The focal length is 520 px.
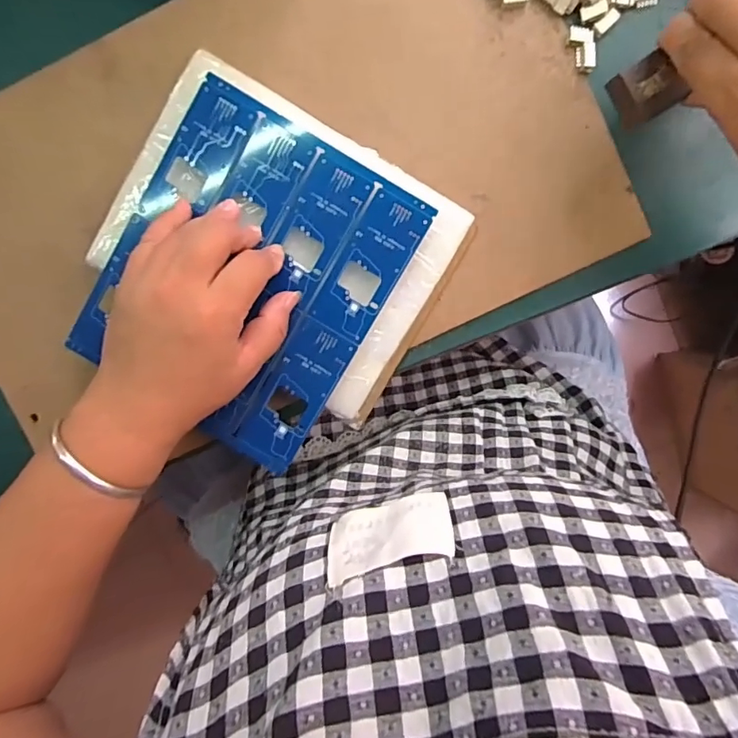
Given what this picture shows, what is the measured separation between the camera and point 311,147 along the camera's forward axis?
315 mm

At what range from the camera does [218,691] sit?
21.2cm

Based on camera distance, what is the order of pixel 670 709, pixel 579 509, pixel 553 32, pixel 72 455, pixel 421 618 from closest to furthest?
pixel 670 709 < pixel 421 618 < pixel 579 509 < pixel 72 455 < pixel 553 32

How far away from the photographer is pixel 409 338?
1.109ft

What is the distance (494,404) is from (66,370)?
0.313 meters

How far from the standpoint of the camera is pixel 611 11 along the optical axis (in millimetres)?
313

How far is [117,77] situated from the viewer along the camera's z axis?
0.345 meters

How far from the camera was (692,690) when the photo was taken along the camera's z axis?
16.7cm

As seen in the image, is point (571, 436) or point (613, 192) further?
point (571, 436)

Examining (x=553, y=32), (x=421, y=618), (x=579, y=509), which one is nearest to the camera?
(x=421, y=618)

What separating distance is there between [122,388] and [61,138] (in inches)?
7.45

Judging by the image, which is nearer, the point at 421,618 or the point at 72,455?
the point at 421,618

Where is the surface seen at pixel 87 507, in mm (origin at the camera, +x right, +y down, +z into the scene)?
(-149, 74, 280)

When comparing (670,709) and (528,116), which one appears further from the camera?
(528,116)

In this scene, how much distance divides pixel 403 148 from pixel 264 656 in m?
0.290

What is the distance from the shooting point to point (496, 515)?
0.229m

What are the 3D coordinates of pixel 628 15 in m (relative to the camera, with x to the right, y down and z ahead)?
(0.162, -0.220, 0.315)

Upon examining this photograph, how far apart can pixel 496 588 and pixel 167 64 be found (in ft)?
1.220

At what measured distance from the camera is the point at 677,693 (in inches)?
6.56

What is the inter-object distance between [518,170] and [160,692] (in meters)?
0.342

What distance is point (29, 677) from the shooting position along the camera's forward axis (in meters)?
0.271

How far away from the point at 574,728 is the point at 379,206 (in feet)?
0.885

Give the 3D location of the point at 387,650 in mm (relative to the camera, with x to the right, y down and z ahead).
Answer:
(8, 110, 201)
